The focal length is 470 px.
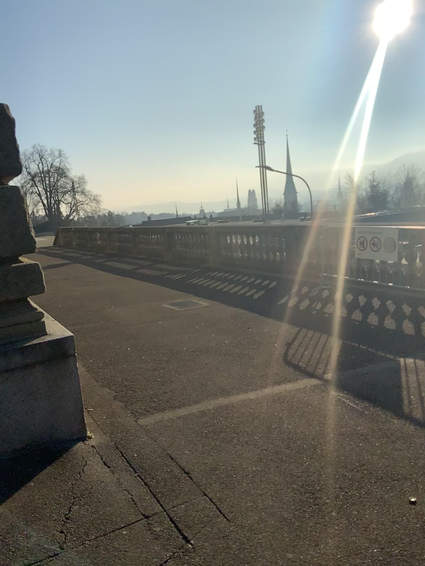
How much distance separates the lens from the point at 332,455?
9.12 feet

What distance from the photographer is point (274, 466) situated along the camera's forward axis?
8.84 ft

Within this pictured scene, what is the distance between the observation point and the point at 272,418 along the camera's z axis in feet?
10.8

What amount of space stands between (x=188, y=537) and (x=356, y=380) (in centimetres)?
231

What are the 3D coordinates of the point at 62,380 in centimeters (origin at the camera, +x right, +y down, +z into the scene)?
(-99, 68, 308)

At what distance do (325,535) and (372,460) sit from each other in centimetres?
72

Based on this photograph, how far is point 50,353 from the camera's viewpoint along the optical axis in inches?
119

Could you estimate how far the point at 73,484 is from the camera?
2.63 meters

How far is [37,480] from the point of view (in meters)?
2.68

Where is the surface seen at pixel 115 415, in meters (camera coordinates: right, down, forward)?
(-0.72, 1.03, 3.46)

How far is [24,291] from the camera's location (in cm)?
303

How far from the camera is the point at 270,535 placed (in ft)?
7.05

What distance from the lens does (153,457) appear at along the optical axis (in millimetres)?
2854

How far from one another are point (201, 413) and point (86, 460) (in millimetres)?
886

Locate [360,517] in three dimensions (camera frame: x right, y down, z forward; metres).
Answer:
(0.72, 1.16, 2.24)

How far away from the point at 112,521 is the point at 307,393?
1.85 meters
